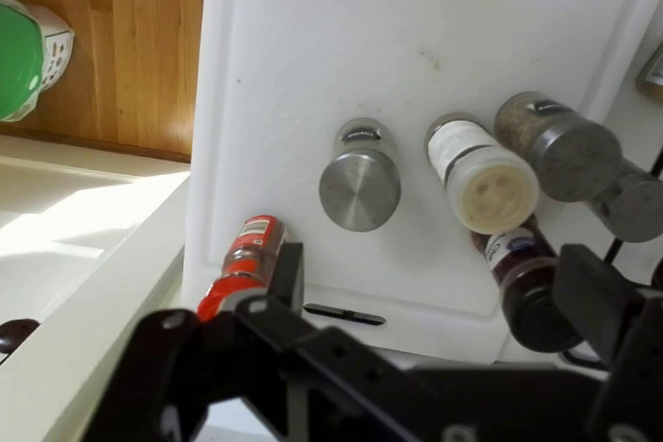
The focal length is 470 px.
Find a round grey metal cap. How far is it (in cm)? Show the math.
Location: (359, 184)
Edges: (319, 190), (400, 190)
Span in the image = 400 - 319 = 81 px
Actual span: about 4.4 cm
Distance from the camera = focal length * actual span / span in the image = 470 * 4.4 / 81 = 25.5 cm
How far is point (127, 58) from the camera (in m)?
1.288
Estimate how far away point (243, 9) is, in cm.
30.9
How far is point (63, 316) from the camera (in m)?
0.554
